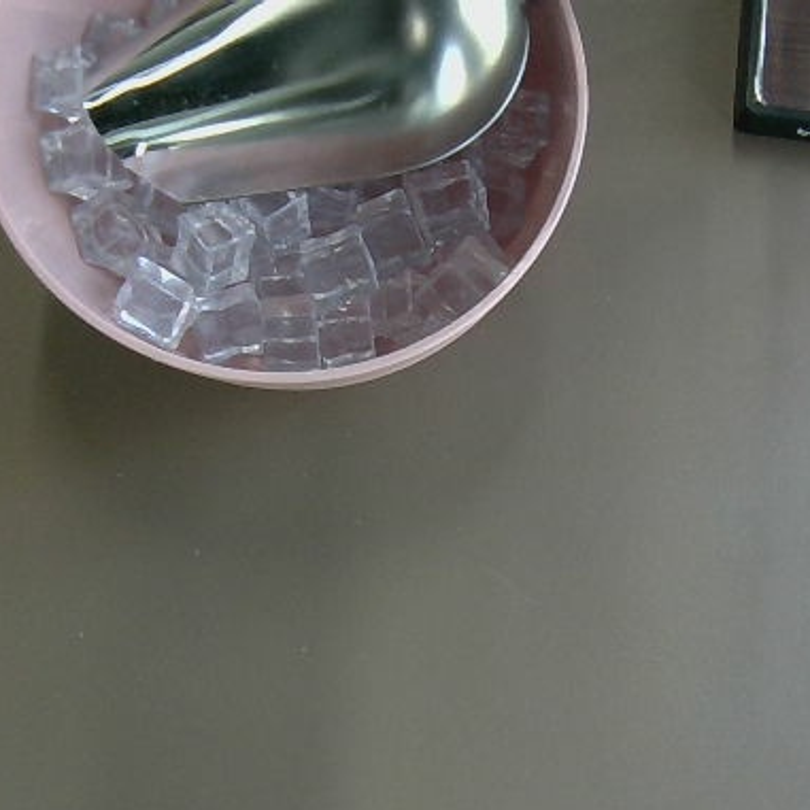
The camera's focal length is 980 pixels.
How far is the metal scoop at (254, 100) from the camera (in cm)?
33.3
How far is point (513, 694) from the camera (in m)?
0.392
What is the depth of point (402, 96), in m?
0.318
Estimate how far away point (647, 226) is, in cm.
42.4
